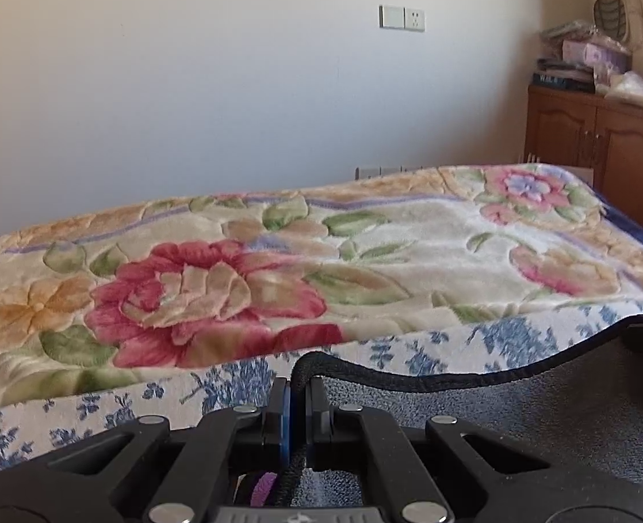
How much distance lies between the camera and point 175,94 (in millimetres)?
1233

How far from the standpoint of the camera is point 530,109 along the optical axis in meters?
1.525

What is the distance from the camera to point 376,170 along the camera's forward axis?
4.944ft

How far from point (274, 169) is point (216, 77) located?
0.367 meters

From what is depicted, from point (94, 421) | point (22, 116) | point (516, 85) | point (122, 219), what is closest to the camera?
point (94, 421)

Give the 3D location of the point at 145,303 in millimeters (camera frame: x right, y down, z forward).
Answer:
(-189, 44, 432)

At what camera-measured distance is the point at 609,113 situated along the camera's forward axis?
1123 millimetres

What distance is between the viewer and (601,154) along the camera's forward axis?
1.202m

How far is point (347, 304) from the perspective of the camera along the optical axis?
0.437 m

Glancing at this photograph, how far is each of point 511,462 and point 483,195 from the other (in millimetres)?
702

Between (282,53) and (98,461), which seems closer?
(98,461)

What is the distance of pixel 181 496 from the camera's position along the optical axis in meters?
0.060

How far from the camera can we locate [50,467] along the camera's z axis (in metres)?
0.062

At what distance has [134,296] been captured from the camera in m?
0.444

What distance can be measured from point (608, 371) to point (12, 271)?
0.667 m

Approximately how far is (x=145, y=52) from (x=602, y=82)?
5.019 feet

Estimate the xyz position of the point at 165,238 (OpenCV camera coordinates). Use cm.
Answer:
(-21.5, -3.3, 56.4)

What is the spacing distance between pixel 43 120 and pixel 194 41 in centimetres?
55.7

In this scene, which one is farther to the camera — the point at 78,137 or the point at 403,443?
the point at 78,137

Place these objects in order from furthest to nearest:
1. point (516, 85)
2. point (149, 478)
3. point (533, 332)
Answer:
point (516, 85) → point (533, 332) → point (149, 478)

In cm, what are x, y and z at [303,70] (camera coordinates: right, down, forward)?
(-5.4, -62.6, 130.6)

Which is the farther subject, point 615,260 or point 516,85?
point 516,85

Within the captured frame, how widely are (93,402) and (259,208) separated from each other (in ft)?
1.400
